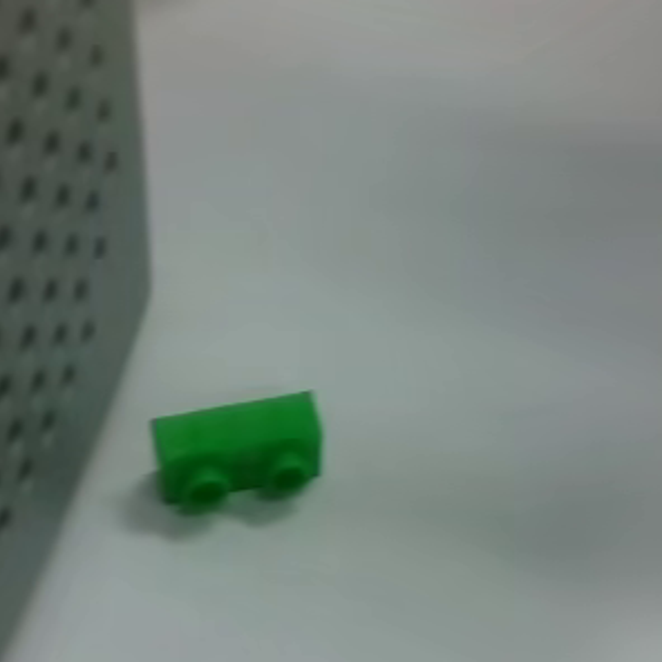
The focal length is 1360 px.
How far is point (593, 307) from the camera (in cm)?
28.7
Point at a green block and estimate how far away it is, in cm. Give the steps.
Pixel: (238, 450)
Opposite edges: (156, 470), (321, 440)
Span in the image = sqrt((321 - 156)^2 + (470 - 440)^2) = 168 px
Actual span: about 3.1 cm
Depth = focal length * actual span / span in the image = 1360 * 3.1 / 168 = 25.1 cm
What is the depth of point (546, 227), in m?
0.300
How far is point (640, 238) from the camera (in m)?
0.297
